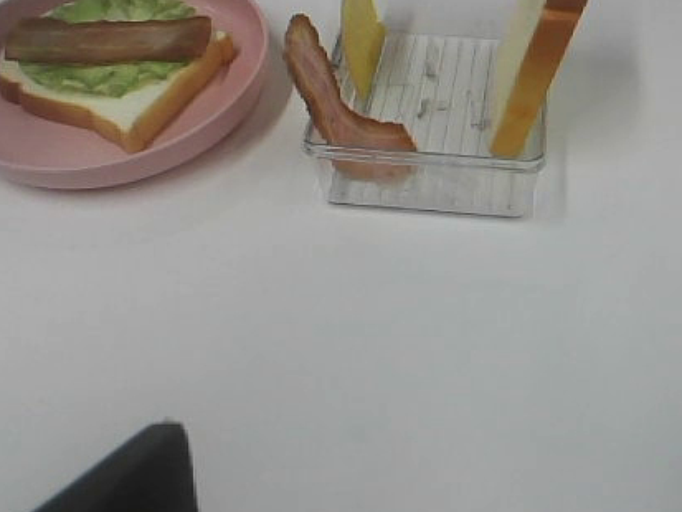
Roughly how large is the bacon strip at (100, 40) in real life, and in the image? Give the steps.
Physical span ≈ 12.7 cm
Edge pixels: (5, 40), (208, 40)
Span in the image = 208 − 5 = 203 px
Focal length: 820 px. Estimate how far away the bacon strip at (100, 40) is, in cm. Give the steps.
Distance from the camera = focal length × physical span ÷ span in the image = 820 × 12.7 ÷ 203 = 51.3 cm
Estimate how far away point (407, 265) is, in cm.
45.8
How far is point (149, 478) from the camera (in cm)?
10.2
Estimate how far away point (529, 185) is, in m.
0.458
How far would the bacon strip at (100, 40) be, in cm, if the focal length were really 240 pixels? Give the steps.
Distance from the camera = focal length × physical span ÷ span in the image = 240 × 12.7 ÷ 203 = 15.0 cm
